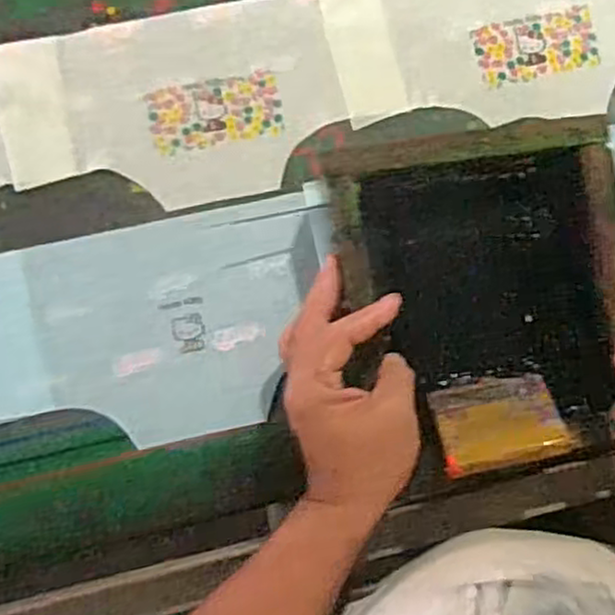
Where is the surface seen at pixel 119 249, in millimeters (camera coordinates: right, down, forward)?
(-132, -41, 582)

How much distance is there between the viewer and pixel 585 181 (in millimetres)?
500

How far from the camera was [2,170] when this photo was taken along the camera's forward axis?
0.614m

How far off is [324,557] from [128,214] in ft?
1.007

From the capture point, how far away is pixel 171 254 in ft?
1.899

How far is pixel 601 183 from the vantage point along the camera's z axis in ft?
1.632

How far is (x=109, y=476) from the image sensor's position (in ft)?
1.918

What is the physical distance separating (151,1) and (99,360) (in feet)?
0.937

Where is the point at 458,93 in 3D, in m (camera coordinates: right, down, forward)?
(0.126, -0.170, 0.570)

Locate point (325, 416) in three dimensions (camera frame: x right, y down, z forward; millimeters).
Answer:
(15, 69, 450)

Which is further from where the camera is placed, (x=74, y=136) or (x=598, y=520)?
(x=74, y=136)

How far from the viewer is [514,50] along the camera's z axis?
0.571m

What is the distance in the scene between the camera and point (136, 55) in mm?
615

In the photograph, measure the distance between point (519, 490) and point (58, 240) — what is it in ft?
1.330

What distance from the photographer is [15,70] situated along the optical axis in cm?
61.7

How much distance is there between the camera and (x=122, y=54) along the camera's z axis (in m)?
0.616

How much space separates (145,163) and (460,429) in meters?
0.320

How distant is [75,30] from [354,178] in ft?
0.873

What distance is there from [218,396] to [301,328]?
0.102 meters

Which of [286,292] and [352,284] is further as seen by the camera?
[286,292]
